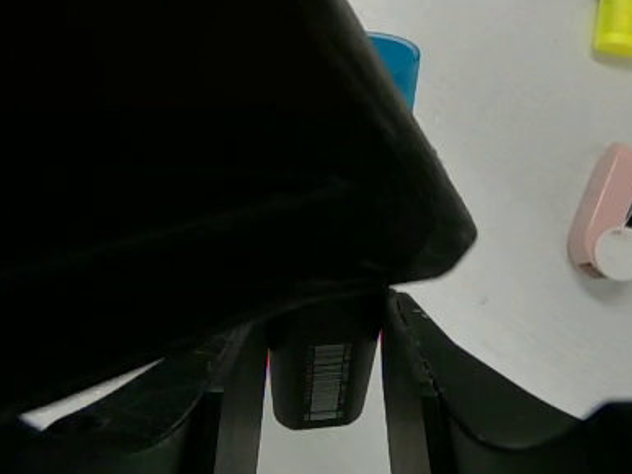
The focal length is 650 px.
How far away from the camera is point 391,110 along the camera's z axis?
74mm

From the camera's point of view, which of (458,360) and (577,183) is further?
(577,183)

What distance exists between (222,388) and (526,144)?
276mm

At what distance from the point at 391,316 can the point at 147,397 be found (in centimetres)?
5.2

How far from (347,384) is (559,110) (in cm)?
23.5

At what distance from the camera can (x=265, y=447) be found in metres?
0.09

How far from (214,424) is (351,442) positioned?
0.26 metres

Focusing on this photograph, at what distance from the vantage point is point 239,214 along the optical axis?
0.238ft

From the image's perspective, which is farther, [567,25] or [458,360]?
[567,25]

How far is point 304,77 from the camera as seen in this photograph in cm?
6.7

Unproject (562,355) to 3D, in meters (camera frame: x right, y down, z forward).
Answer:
(0.123, 0.059, 0.320)

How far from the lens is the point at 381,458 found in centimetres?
6.5

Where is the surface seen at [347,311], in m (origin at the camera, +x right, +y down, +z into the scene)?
(0.006, 0.015, 0.132)

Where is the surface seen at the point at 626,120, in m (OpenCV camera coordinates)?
(0.161, -0.061, 0.328)

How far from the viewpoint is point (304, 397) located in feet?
0.51

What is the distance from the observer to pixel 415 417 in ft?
0.25

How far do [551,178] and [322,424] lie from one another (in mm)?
215

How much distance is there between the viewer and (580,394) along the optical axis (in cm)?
31.9

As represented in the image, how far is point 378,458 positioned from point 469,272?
0.26 m

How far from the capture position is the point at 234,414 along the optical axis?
0.257 ft
